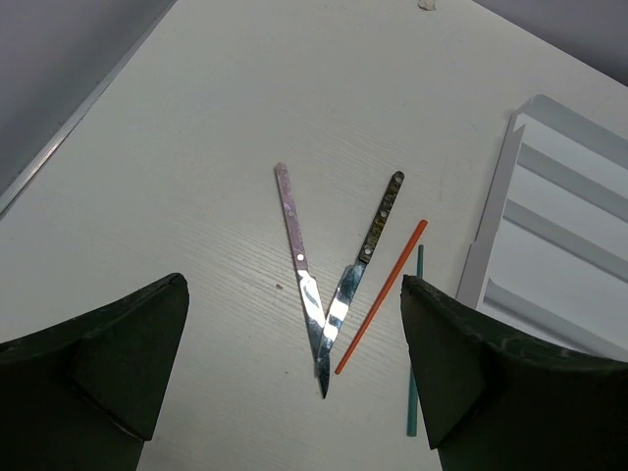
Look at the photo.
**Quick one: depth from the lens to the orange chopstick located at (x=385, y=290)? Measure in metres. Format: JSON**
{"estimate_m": 0.394}

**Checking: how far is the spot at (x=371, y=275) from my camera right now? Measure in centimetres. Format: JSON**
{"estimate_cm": 39.7}

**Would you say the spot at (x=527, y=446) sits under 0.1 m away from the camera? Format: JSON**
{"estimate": true}

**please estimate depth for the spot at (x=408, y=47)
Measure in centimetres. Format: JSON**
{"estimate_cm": 49.4}

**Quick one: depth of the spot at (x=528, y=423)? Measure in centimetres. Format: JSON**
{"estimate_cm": 6.4}

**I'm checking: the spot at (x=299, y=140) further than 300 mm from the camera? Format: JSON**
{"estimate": true}

